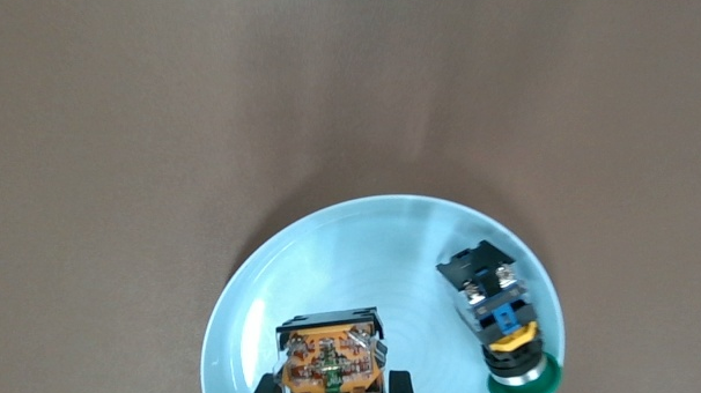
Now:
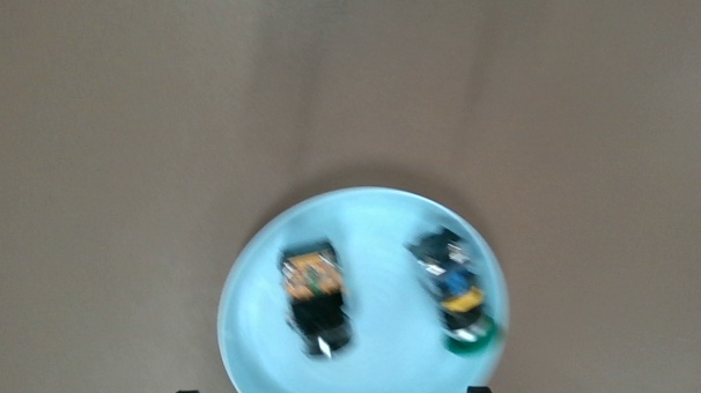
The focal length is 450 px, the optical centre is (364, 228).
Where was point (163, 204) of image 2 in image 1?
[129, 220]
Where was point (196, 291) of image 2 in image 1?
[175, 327]
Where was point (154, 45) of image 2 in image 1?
[106, 17]
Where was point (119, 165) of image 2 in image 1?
[71, 173]
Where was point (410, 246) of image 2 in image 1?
[443, 268]
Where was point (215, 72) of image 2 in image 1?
[186, 49]
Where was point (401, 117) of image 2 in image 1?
[428, 101]
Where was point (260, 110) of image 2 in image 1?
[246, 97]
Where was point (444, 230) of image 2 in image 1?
[488, 246]
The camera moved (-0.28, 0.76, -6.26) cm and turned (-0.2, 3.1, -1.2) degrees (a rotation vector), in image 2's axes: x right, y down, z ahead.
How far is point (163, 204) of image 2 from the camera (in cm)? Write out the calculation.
Same point in image 1: (129, 220)
Lens distortion: small
Without the rotation = (129, 220) rotated by (0.2, -3.1, 1.2) degrees = (97, 213)
Disparity in x = 97 - 163 = -66 px
Pixels from centre = 97 - 364 = -267 px
Depth = (focal length * move right - pixels from centre * move ahead) / disparity = (450 * (-0.28) - (-267) * (-6.26)) / (-66) = (-126 - 1671.42) / (-66) = -1797.42 / (-66) = 27.2 cm
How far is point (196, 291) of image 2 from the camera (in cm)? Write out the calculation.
Same point in image 1: (175, 327)
Lens distortion: small
Without the rotation = (175, 327) rotated by (0.2, -3.1, 1.2) degrees = (144, 323)
Disparity in x = 144 - 196 = -52 px
Pixels from centre = 144 - 364 = -220 px
Depth = (focal length * move right - pixels from centre * move ahead) / disparity = (450 * (-0.28) - (-220) * (-6.26)) / (-52) = (-126 - 1377.2) / (-52) = -1503.2 / (-52) = 28.9 cm
